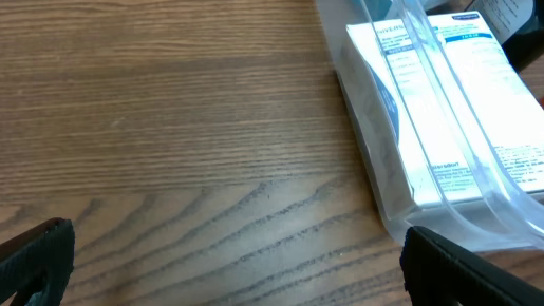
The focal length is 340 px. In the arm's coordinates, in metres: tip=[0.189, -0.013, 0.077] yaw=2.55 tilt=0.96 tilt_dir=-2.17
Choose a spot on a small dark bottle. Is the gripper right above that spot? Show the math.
Small dark bottle: pixel (523, 1)
Going straight down, the gripper lands at: (231, 270)
Gap right in the picture: about 0.152 m
Gap up in the picture: about 0.126 m
Picture right, in the arm's axes = (cos(yaw), sin(yaw)) = (cos(2.55), sin(2.55)) = (-0.830, 0.558)
Picture up, in the arm's axes = (-sin(yaw), cos(yaw)) = (-0.558, -0.830)
Move = gap right * picture right + gap up * picture up = 0.152 * (-0.830, 0.558) + 0.126 * (-0.558, -0.830) = (-0.196, -0.020) m
New position = tip + move = (0.189, -0.013) + (-0.196, -0.020) = (-0.007, -0.033) m
Distance to move = sqrt((-0.196)^2 + (-0.020)^2) = 0.197 m
Lined up (within 0.02 m)? 0.197 >= 0.02, so no
